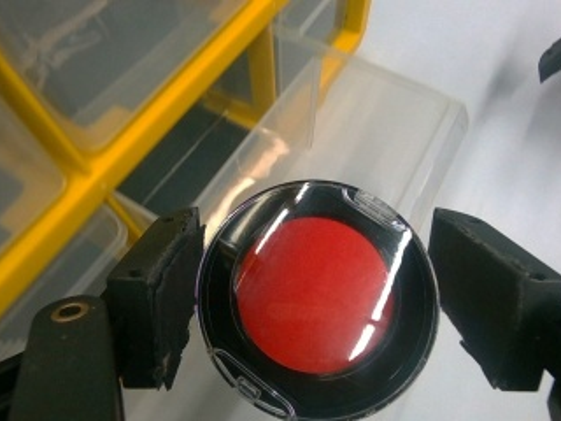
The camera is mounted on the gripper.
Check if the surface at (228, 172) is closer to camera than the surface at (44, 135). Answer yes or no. No.
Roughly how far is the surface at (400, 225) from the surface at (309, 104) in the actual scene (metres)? 0.145 metres.
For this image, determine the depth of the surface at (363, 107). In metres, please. 0.314 metres.
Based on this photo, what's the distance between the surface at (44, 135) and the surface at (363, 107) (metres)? 0.252 metres.
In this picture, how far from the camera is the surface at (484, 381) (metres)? 0.209 metres.
